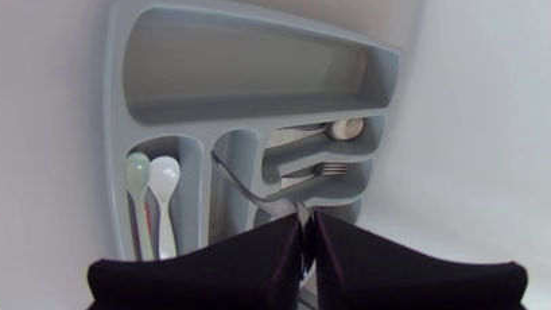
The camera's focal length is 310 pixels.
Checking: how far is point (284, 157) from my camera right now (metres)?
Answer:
The depth is 0.329 m.
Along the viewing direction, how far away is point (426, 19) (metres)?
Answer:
Point (426, 19) sits about 0.505 m away.
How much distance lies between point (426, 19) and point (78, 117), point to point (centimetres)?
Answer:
roughly 59.0 cm
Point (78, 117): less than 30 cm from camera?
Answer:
Yes
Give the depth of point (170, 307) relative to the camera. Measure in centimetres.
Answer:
4.4 cm, roughly.
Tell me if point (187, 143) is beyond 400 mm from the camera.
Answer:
No
